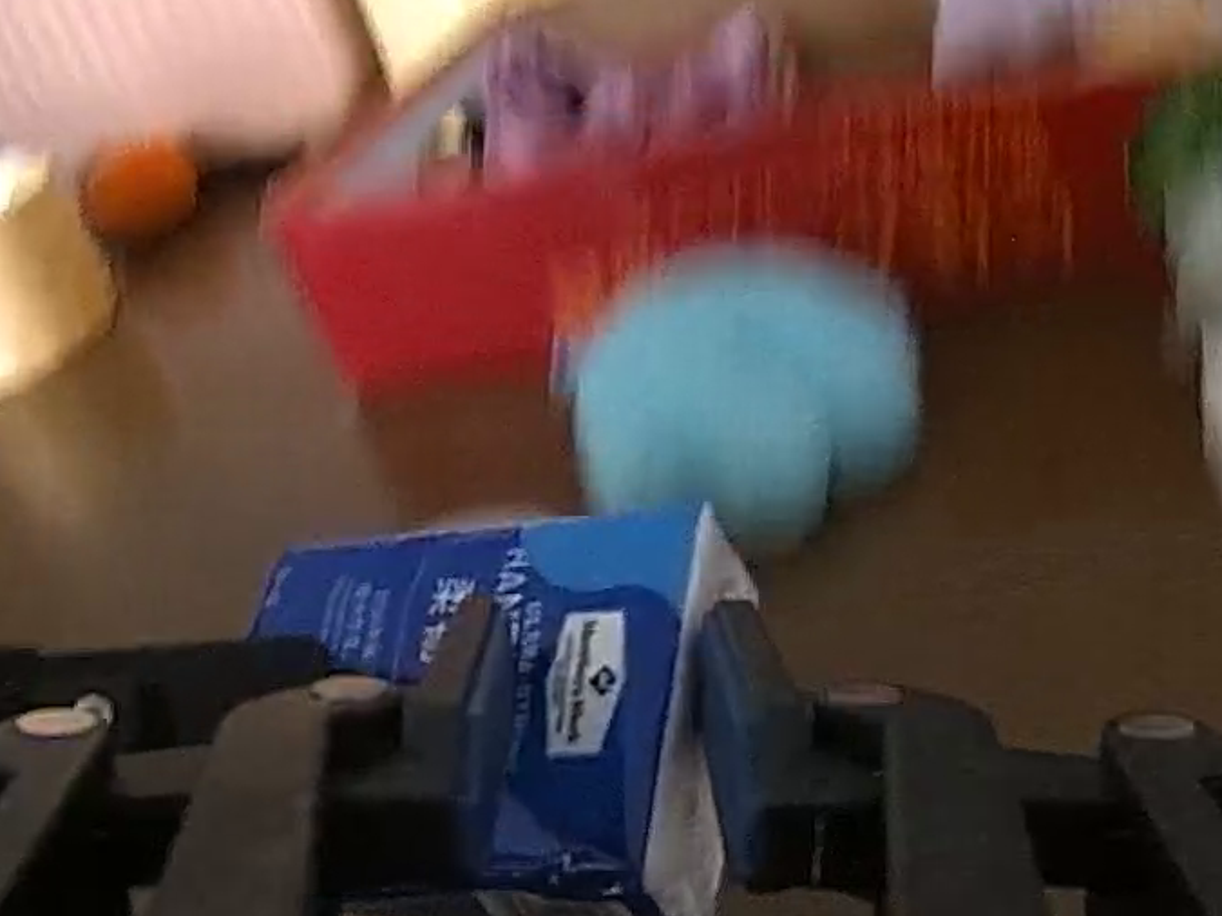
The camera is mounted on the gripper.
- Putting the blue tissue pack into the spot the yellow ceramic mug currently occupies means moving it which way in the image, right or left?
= left
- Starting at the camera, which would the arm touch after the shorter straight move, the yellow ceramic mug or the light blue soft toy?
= the light blue soft toy
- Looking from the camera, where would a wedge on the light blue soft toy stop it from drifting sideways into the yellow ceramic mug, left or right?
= left
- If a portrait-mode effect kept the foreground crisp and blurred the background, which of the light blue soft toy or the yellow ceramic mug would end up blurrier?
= the yellow ceramic mug
